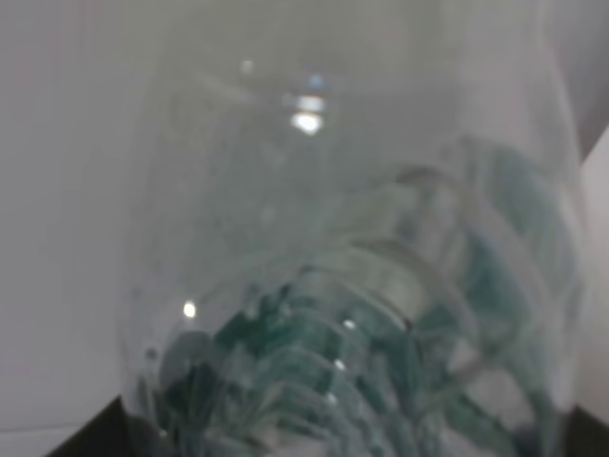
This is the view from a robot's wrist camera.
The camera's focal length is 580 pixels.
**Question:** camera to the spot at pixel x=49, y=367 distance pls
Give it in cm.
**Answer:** roughly 25.8 cm

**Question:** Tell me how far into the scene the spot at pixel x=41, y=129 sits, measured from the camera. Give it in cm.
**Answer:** roughly 20.9 cm

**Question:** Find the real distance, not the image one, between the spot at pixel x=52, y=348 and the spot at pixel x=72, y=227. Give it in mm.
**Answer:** roughly 61 mm

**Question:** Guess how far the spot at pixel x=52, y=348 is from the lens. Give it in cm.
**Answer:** roughly 25.5 cm

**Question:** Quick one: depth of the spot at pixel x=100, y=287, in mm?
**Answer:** roughly 245 mm

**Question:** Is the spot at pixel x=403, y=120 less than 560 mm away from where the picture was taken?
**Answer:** yes

